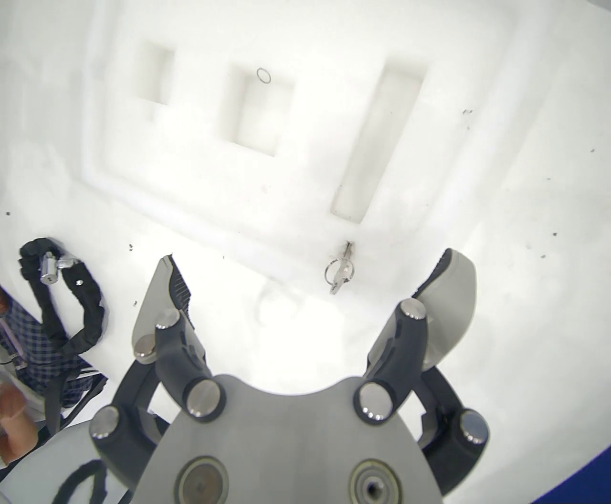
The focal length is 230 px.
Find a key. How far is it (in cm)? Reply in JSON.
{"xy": [339, 272], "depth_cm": 16.1}
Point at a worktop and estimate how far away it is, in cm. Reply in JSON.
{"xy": [500, 238], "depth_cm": 14.7}
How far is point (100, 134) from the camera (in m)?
0.190
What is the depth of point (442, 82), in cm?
11.0
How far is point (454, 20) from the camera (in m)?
0.100
